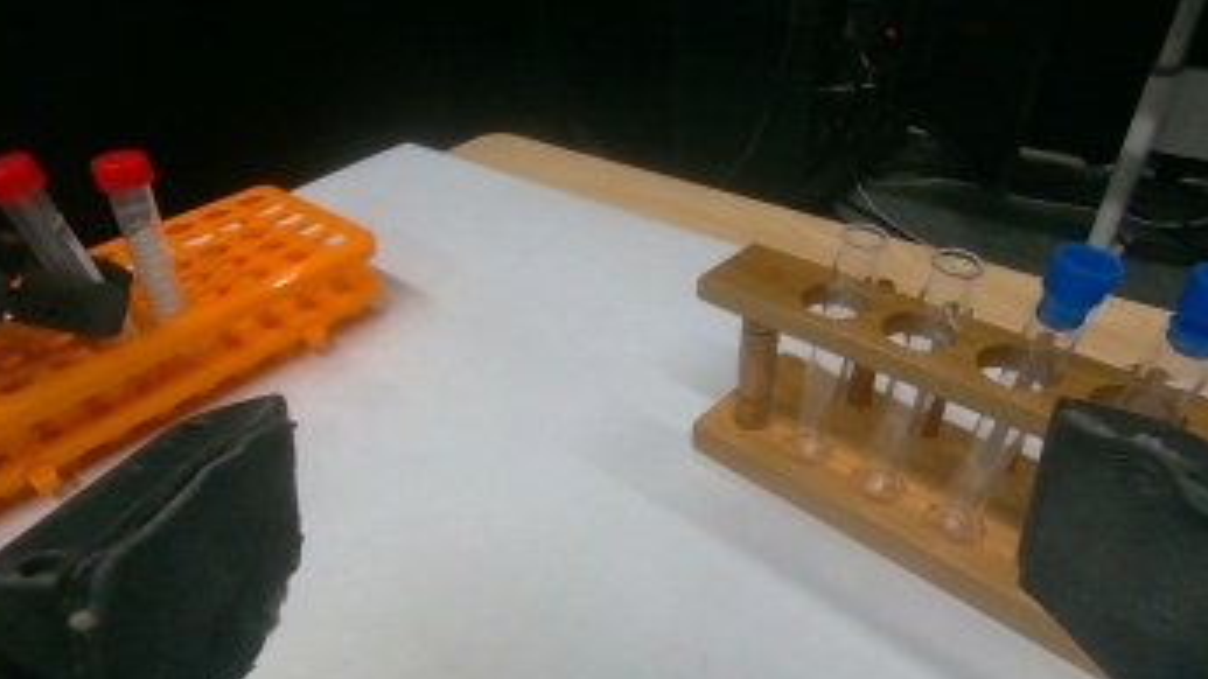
Looking at the image, the red cap located at (120, 166) is positioned relative to the blue cap located at (1083, 271) in this vertical direction: up.
In this photo, the way the red cap located at (120, 166) must go, left or right, to reach the blue cap located at (1083, 271) is right.
the depth move for the blue cap located at (1083, 271) to reach the red cap located at (120, 166), relative to the camera, is farther
